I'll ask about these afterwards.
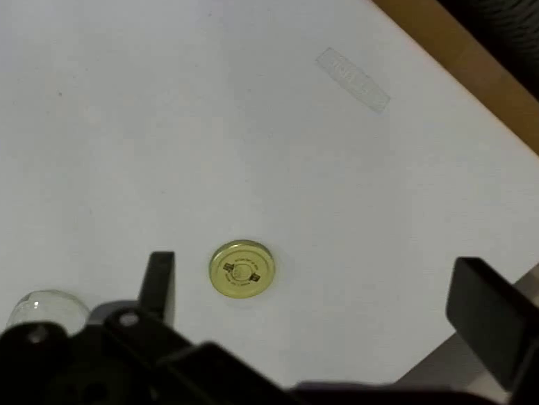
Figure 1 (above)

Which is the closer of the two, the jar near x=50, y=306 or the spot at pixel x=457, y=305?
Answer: The spot at pixel x=457, y=305 is in front.
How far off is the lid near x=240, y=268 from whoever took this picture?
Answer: That's 52.1cm.
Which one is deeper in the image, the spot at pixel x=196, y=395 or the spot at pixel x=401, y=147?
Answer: It would be the spot at pixel x=401, y=147.
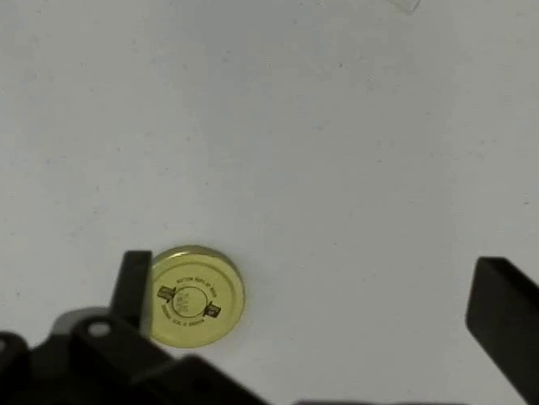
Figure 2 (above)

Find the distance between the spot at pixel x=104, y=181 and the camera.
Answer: It's 32.1cm away.
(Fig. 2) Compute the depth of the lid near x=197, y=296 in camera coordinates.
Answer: The depth is 35.6cm.
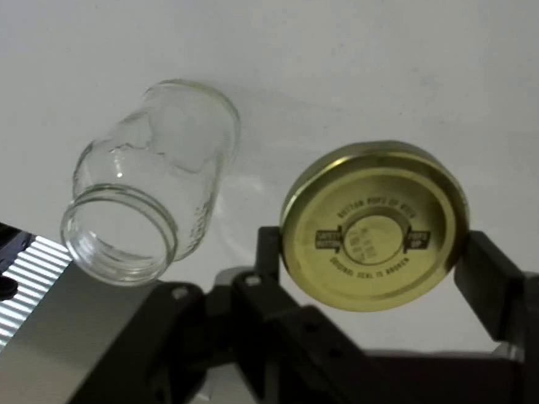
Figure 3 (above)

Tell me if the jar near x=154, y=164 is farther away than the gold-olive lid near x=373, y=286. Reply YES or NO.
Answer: YES
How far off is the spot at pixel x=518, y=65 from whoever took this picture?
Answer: Approximately 33.4cm.
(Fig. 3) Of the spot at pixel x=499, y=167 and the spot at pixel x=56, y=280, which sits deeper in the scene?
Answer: The spot at pixel x=56, y=280 is the farther one.
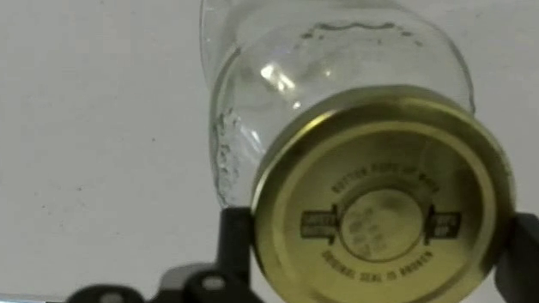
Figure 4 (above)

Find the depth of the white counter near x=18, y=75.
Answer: It's roughly 31.0cm from the lens.
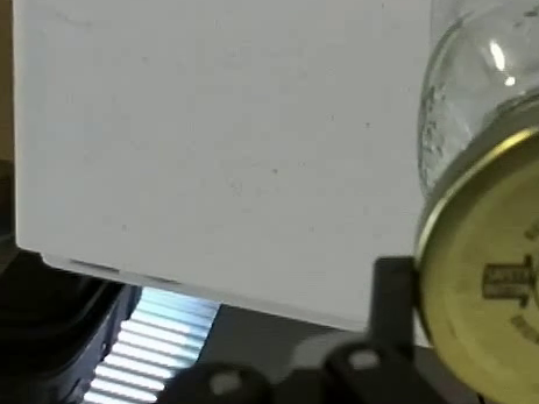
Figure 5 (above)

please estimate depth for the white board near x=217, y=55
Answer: Roughly 38.7cm from the viewpoint.
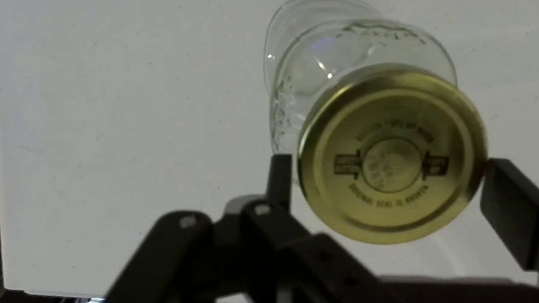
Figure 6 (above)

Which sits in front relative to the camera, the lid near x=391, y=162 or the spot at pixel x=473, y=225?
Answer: The lid near x=391, y=162 sits closer.
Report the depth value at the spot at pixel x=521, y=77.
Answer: Roughly 32.6cm.
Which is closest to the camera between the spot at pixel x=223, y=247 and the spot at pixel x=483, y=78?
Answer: Looks like the spot at pixel x=223, y=247.
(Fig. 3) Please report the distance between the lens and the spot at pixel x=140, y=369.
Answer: Somewhere near 8.8cm.
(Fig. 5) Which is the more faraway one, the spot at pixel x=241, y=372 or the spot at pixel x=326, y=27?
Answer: The more distant is the spot at pixel x=326, y=27.
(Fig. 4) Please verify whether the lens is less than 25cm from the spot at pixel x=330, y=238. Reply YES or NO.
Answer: YES
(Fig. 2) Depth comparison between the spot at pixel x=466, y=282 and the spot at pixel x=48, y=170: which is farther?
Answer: My answer is the spot at pixel x=466, y=282.
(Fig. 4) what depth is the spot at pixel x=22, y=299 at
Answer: Estimated at 37.5cm.
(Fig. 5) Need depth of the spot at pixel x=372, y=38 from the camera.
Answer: 36.7cm from the camera.
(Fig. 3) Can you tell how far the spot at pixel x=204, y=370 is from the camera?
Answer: Maybe 11.6cm.
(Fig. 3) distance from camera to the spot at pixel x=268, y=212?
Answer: Estimated at 42.8cm.
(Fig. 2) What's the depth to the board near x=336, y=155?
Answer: The camera is 34.4cm from the board near x=336, y=155.
